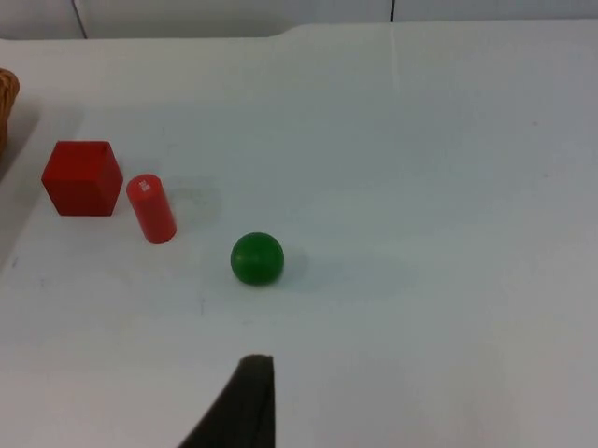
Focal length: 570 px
How much distance separates the camera from the red cube? Measure in inches. Answer: 19.2 inches.
Before I do anything, I need to know how wide the green ball is. Measure in inches. Answer: 1.6 inches.
How wide is the red cube, for grasping purposes? Measure in inches. Answer: 2.8 inches.
Please report the distance between the lens and the green ball. Measure in inches. Answer: 17.6 inches.
